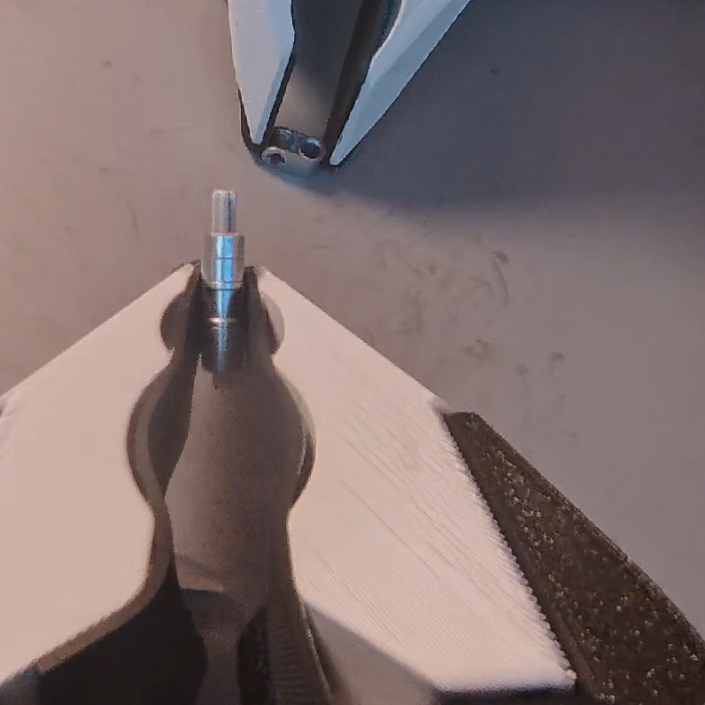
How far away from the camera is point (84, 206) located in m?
0.163

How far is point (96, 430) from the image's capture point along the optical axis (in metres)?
0.089

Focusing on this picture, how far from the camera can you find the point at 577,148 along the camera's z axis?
0.756 ft

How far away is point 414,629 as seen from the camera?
0.071 metres

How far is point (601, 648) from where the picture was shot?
7.2 cm
